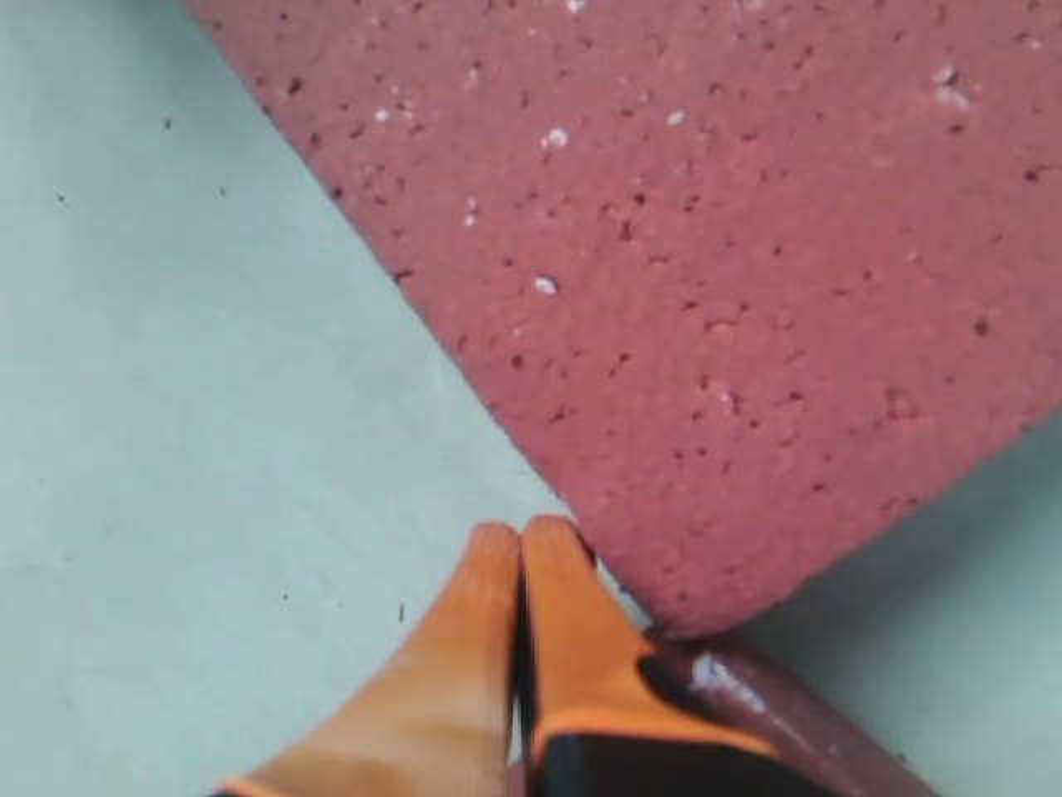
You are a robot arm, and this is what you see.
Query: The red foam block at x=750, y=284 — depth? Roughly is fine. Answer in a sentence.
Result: The red foam block at x=750, y=284 sits 11 centimeters from the camera.
